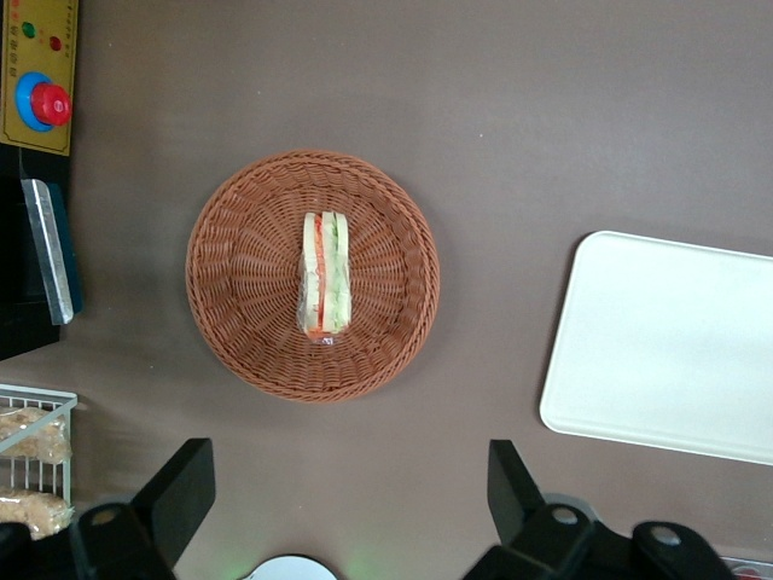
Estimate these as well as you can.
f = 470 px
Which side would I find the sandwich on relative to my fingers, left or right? left
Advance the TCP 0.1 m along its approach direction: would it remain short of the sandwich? yes
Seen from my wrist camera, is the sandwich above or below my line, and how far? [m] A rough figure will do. 0.02 m up
